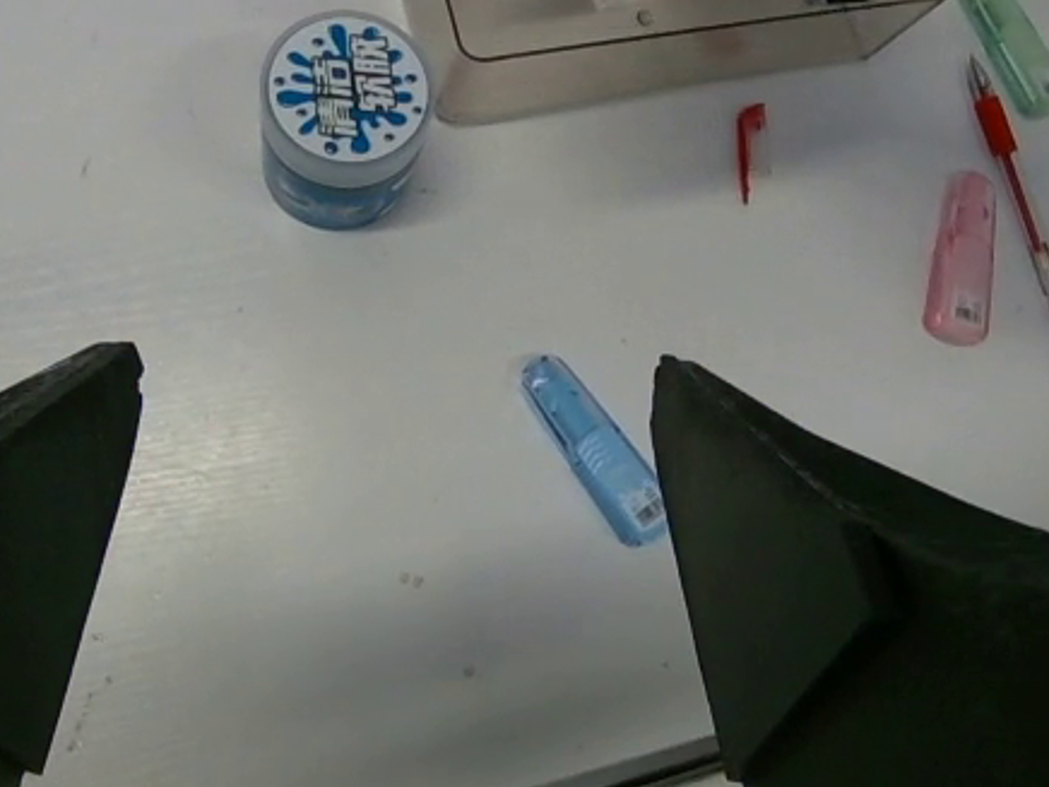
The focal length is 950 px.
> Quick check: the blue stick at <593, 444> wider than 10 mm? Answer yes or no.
Yes.
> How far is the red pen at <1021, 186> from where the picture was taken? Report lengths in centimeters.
About 45.4 cm.
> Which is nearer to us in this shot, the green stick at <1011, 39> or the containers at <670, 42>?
The containers.
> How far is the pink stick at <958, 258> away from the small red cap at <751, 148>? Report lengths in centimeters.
About 10.6 cm.
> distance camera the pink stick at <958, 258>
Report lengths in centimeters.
About 43.1 cm.
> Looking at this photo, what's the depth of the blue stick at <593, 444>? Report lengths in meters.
About 0.378 m.
